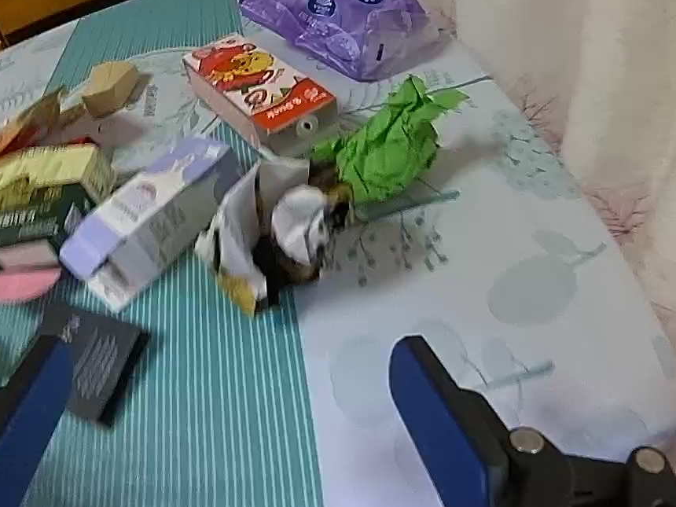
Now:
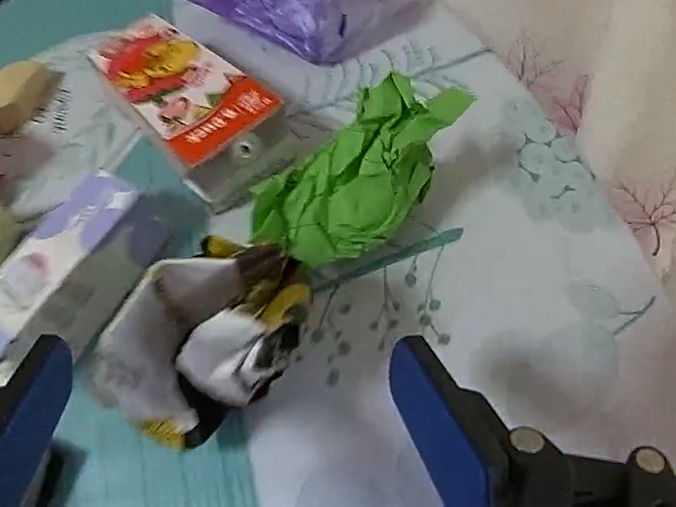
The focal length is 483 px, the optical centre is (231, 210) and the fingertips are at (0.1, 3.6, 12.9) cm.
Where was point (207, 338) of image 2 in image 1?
[290, 202]
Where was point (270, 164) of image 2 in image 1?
[322, 141]
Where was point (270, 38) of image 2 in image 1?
[324, 60]
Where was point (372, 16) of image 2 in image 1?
[403, 47]
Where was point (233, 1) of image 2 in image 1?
[298, 28]
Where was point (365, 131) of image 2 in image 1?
[391, 112]
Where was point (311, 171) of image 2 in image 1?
[353, 139]
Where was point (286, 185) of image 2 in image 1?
[336, 146]
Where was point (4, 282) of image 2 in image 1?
[118, 201]
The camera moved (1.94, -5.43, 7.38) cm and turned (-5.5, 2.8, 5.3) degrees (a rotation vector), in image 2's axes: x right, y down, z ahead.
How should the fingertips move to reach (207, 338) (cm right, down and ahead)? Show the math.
Match in image 1: (290, 202)
Lens distortion: small
With the camera's turn undone = (290, 202) rotated by (5.5, -2.8, -5.3) degrees = (263, 151)
Shift in y = 151 − 338 = -187 px
Pixels from centre = 151 − 210 = -59 px
Depth = (focal length × move down − pixels from centre × move ahead) / shift = (483 × (-5.43) − (-59) × 7.38) / (-187) = (-2622.69 − (-435.42)) / (-187) = -2187.27 / (-187) = 11.7 cm
Right of the camera = (x − centre x) × depth / focal length = (207 − 231) × 11.7 / 483 = -0.6 cm
Down from the camera = (y − centre y) × depth / focal length = (338 − 210) × 11.7 / 483 = 3.1 cm
From the fingertips = (right, down, depth) − fingertips = (-0.6, 3.1, 11.7) − (0.1, 3.6, 12.9) = (-0.7, -0.5, -1.2) cm
Between the fingers? yes
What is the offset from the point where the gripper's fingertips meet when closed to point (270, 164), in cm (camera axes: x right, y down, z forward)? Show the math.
Match in image 1: (322, 141)
Lens distortion: small
With the camera's turn undone = (322, 141) rotated by (5.5, -2.8, -5.3) degrees = (290, 86)
Shift in y = 86 − 164 = -78 px
Pixels from centre = 86 − 210 = -124 px
Depth = (focal length × move down − pixels from centre × move ahead) / shift = (483 × (-5.43) − (-124) × 7.38) / (-78) = (-2622.69 − (-915.12)) / (-78) = -1707.57 / (-78) = 21.9 cm
Right of the camera = (x − centre x) × depth / focal length = (270 − 231) × 21.9 / 483 = 1.8 cm
Down from the camera = (y − centre y) × depth / focal length = (164 − 210) × 21.9 / 483 = -2.1 cm
From the fingertips = (right, down, depth) − fingertips = (1.8, -2.1, 21.9) − (0.1, 3.6, 12.9) = (1.7, -5.7, 9.0) cm
Between the fingers? no
